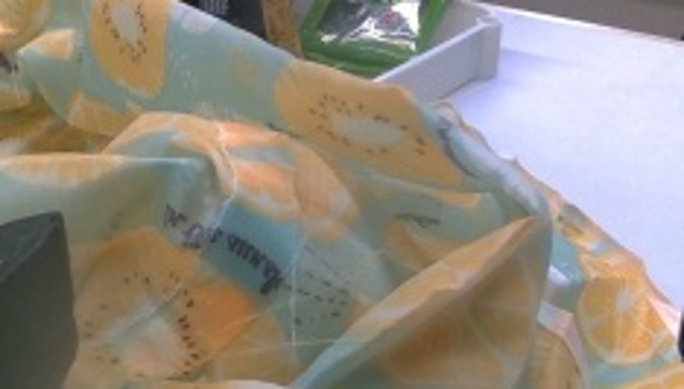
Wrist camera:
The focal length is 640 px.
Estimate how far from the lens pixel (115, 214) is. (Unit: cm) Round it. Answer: approximately 12 cm
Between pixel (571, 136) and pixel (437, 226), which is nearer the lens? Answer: pixel (437, 226)
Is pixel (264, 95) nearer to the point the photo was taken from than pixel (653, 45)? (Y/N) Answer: Y
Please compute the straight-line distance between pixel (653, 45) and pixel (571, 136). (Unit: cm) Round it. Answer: approximately 15 cm
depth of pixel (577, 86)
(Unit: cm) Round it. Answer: approximately 40 cm
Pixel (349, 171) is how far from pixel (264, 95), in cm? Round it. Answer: approximately 3 cm
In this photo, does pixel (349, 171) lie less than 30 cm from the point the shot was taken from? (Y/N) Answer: Y
